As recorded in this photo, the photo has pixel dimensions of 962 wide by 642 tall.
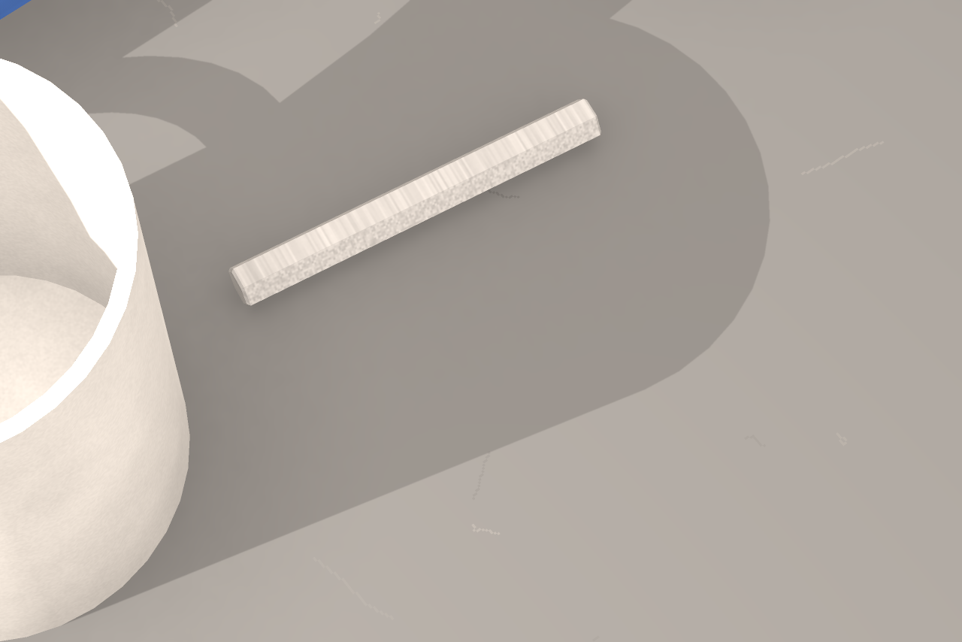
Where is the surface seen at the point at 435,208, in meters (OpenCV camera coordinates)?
(-0.009, -0.022, 0.540)

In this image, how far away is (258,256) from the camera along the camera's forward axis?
53.3cm

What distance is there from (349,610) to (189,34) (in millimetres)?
128

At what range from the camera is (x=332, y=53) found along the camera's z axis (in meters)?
0.561

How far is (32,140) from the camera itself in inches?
18.78

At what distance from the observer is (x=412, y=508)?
0.520 metres

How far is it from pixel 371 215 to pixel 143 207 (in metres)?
0.047

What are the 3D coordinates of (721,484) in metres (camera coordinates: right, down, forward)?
(0.046, 0.031, 0.522)

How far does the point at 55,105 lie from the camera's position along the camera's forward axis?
0.456m

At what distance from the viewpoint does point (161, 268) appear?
1.775 feet

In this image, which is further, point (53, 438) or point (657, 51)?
point (657, 51)

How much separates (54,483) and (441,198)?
4.59 inches

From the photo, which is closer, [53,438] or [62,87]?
[53,438]

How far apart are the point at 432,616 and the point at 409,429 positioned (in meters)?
0.038

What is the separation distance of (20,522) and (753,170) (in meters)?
0.171

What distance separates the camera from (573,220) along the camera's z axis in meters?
0.545

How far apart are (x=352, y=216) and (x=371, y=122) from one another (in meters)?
0.026

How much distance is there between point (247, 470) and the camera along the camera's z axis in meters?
0.524

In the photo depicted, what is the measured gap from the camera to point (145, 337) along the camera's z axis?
0.461 metres

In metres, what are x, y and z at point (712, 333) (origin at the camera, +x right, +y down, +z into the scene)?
(0.045, 0.002, 0.535)
